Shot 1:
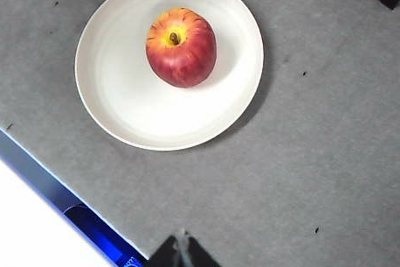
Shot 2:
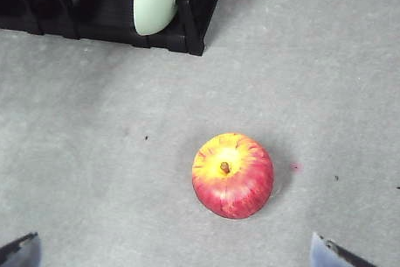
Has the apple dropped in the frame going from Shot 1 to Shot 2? Yes.
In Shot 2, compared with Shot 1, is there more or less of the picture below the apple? Less.
